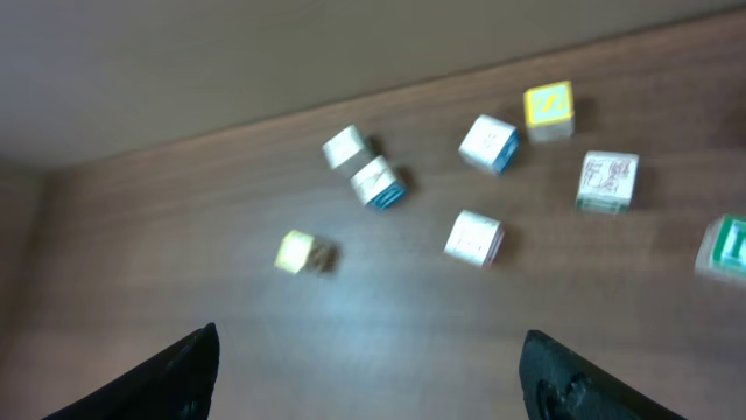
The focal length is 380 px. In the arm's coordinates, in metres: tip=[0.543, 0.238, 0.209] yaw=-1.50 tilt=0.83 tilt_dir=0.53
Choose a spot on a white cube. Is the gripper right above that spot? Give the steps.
White cube: at (474, 238)
Where the gripper would land: (497, 333)
Gap right in the picture ≈ -0.005 m
Gap up in the picture ≈ 0.067 m
Picture right, in the arm's axes = (cos(yaw), sin(yaw)) = (cos(-1.50), sin(-1.50)) = (0.071, -0.997)
Picture up, in the arm's axes = (-sin(yaw), cos(yaw)) = (0.997, 0.071)
Move = gap right · picture right + gap up · picture up = -0.005 · (0.071, -0.997) + 0.067 · (0.997, 0.071) = (0.066, 0.010) m
Target = tip + move = (0.543, 0.238) + (0.066, 0.010) = (0.609, 0.248) m
Distance to move = √(0.066² + 0.010²) = 0.067 m
Lined up (within 0.02 m)? 0.067 ≥ 0.02, so no
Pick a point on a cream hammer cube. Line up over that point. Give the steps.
Cream hammer cube: at (548, 99)
Where the gripper would land: (497, 333)
Gap right in the picture ≈ 0.056 m
Gap up in the picture ≈ 0.165 m
Picture right, in the arm's axes = (cos(yaw), sin(yaw)) = (cos(-1.50), sin(-1.50)) = (0.071, -0.997)
Picture up, in the arm's axes = (-sin(yaw), cos(yaw)) = (0.997, 0.071)
Move = gap right · picture right + gap up · picture up = 0.056 · (0.071, -0.997) + 0.165 · (0.997, 0.071) = (0.168, -0.044) m
Target = tip + move = (0.543, 0.238) + (0.168, -0.044) = (0.711, 0.194) m
Distance to move = √(0.168² + (-0.044)²) = 0.174 m
Lined up to begin with (within 0.02 m)? 0.174 ≥ 0.02, so no
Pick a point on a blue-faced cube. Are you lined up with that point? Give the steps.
Blue-faced cube: at (487, 147)
Where the gripper would land: (497, 333)
Gap right in the picture ≈ 0.010 m (measured in the arm's xy plane; from this camera angle, the point appears left of the landing spot)
Gap up in the picture ≈ 0.137 m
Picture right, in the arm's axes = (cos(yaw), sin(yaw)) = (cos(-1.50), sin(-1.50)) = (0.071, -0.997)
Picture up, in the arm's axes = (-sin(yaw), cos(yaw)) = (0.997, 0.071)
Move = gap right · picture right + gap up · picture up = 0.010 · (0.071, -0.997) + 0.137 · (0.997, 0.071) = (0.137, 0.000) m
Target = tip + move = (0.543, 0.238) + (0.137, 0.000) = (0.680, 0.238) m
Distance to move = √(0.137² + 0.000²) = 0.137 m
Lined up (within 0.02 m)? 0.137 ≥ 0.02, so no
